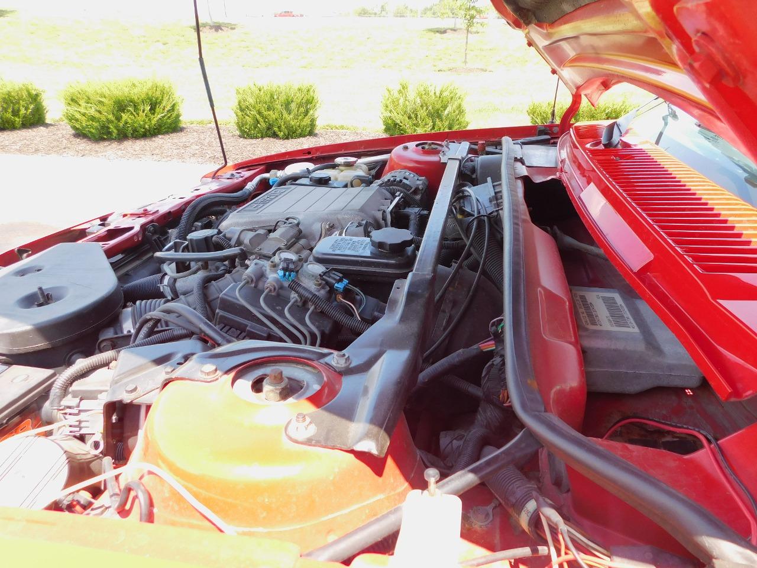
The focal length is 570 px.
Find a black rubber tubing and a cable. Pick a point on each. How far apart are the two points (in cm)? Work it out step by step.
Black rubber tubing: pixel (449, 487), depth ~ 57.0 cm
Cable: pixel (164, 478), depth ~ 60.6 cm
Offset across the image ~ 29.6 cm
Depth offset = 60.6 - 57.0 = 3.6 cm
Total distance = sqrt(offset across the image**2 + depth offset**2) = sqrt(29.6**2 + 3.6**2) = 29.8 cm
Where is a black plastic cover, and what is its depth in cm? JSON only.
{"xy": [364, 257], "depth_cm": 101.5}
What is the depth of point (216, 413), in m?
0.640
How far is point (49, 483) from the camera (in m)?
0.710
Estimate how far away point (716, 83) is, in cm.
47.2
